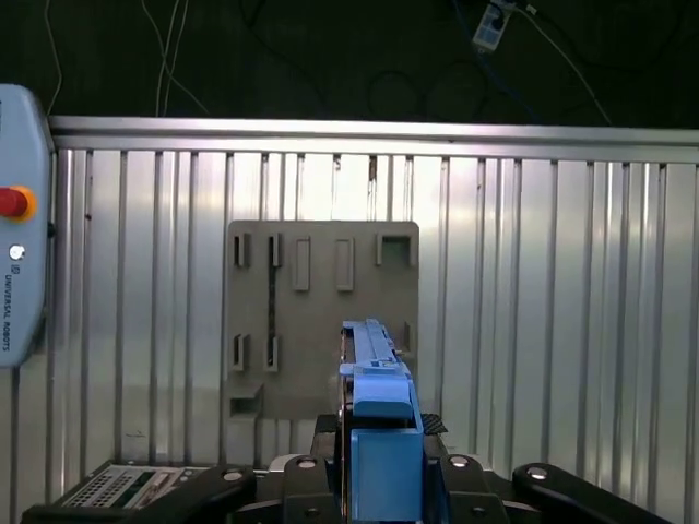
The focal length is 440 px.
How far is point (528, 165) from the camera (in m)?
0.476
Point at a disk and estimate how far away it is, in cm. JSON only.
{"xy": [376, 382], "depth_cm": 13.1}
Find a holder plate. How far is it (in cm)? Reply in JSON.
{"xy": [322, 273], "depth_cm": 47.0}
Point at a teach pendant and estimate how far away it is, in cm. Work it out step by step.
Position in the image: (18, 217)
Edges: (27, 91), (27, 359)
Span in pixels = 359 - 91 = 268 px
True span ≈ 28.4 cm
Distance from the camera = focal length * true span / span in pixels = 440 * 28.4 / 268 = 46.6 cm
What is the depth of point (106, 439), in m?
0.487
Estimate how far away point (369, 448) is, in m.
0.123
